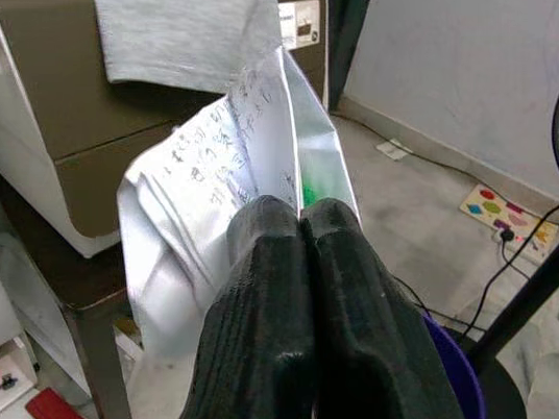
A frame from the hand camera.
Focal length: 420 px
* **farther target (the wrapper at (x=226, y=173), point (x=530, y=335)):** point (x=530, y=335)
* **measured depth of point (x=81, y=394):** 77.1 centimeters
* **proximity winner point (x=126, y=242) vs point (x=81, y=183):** point (x=126, y=242)
